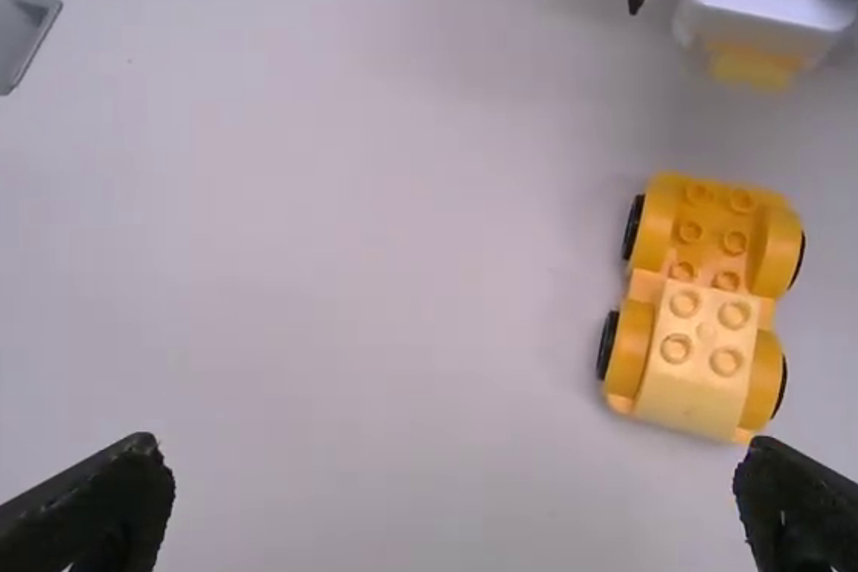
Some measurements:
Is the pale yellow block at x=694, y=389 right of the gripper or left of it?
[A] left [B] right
B
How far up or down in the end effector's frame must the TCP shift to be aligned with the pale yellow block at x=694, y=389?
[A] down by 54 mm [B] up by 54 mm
A
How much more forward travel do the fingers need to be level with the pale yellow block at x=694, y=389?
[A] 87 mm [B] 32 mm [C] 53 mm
A
